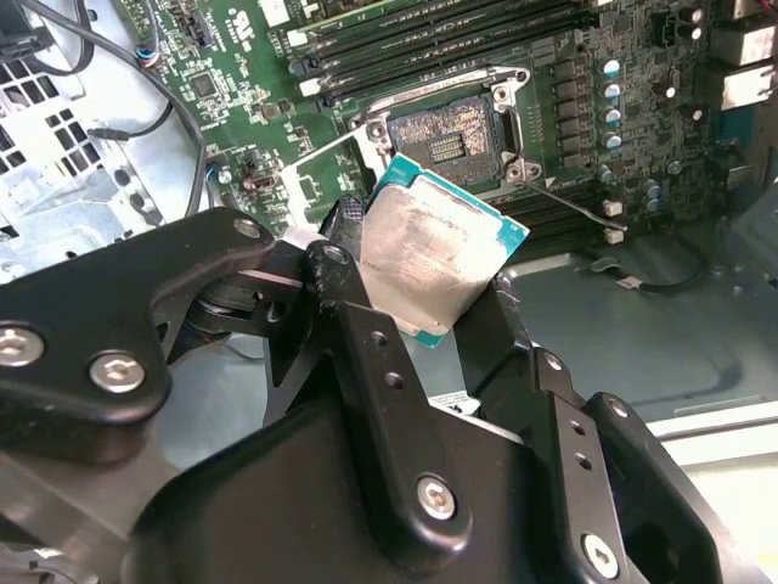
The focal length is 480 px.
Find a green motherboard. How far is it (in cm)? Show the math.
Location: (609, 122)
Endpoints: (202, 124), (747, 124)
Size in the image = 747 - 202 = 545 px
Actual size ≈ 30.4 cm
Distance from the camera = focal length × actual size / size in the image = 480 × 30.4 / 545 = 26.8 cm
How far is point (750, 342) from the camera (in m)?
0.23
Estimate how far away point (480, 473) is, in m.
0.08
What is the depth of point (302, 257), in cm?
11.4
